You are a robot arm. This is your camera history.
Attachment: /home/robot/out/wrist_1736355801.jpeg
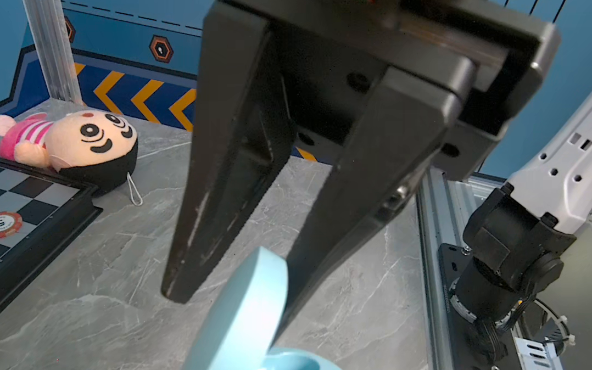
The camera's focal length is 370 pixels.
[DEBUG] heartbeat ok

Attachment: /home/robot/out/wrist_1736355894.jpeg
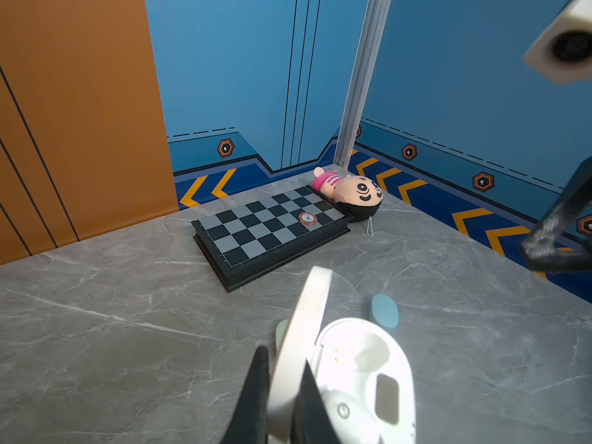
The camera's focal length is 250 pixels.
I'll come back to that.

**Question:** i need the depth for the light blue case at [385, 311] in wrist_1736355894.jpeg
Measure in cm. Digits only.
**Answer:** 40.2

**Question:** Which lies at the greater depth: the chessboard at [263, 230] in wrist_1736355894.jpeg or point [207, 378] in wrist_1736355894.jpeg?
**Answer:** chessboard at [263, 230] in wrist_1736355894.jpeg

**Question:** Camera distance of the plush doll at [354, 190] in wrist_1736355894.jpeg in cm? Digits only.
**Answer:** 57.3

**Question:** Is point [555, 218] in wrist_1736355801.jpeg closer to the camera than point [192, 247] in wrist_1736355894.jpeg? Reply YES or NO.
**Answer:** YES.

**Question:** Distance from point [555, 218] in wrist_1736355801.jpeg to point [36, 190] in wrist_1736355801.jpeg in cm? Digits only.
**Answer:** 56.7

